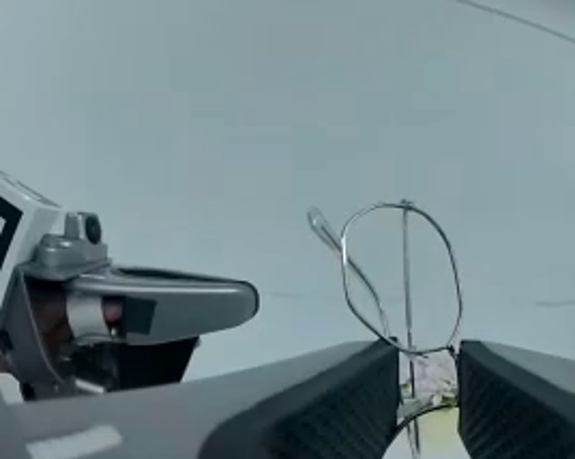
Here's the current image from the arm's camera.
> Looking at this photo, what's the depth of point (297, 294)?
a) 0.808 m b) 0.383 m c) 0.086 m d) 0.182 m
a) 0.808 m
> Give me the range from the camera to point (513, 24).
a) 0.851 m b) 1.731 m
a) 0.851 m
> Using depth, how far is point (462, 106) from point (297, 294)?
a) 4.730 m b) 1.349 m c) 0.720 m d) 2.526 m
c) 0.720 m
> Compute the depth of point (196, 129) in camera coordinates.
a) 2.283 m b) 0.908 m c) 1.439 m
b) 0.908 m
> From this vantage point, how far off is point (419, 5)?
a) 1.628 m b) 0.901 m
b) 0.901 m
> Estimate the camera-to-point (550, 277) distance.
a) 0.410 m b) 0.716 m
b) 0.716 m
